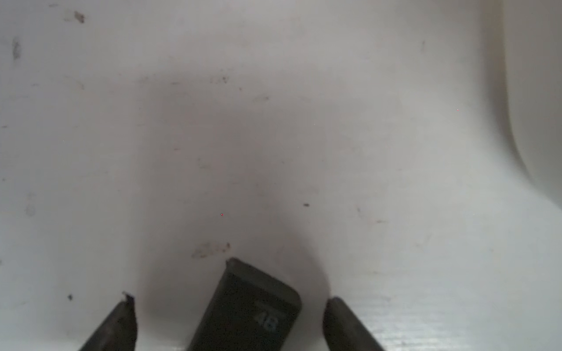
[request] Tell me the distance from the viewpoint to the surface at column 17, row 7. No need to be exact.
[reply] 8 centimeters
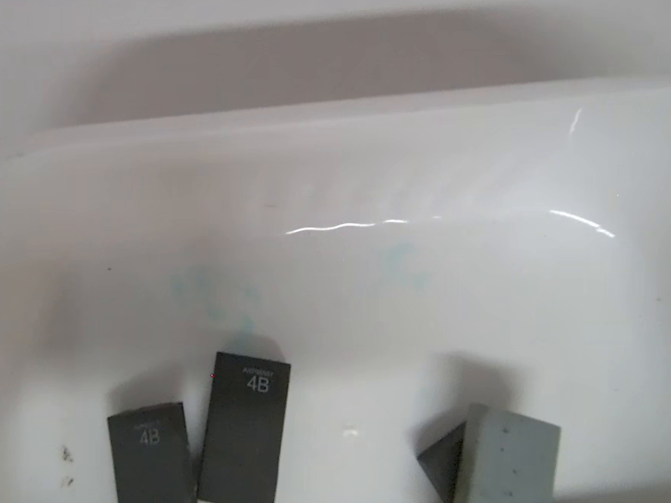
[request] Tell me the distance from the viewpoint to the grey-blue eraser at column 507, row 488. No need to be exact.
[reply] 17 centimeters
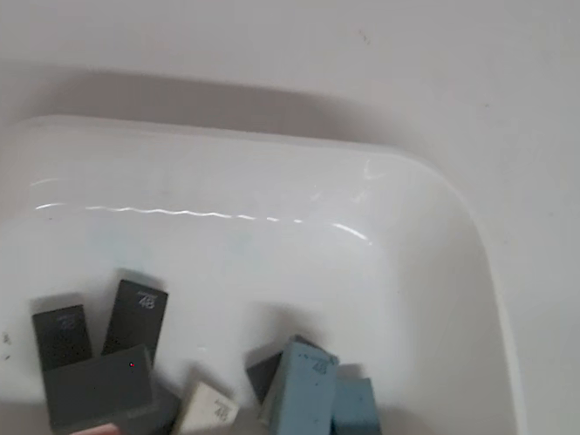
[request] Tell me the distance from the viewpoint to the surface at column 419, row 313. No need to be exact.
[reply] 33 centimeters
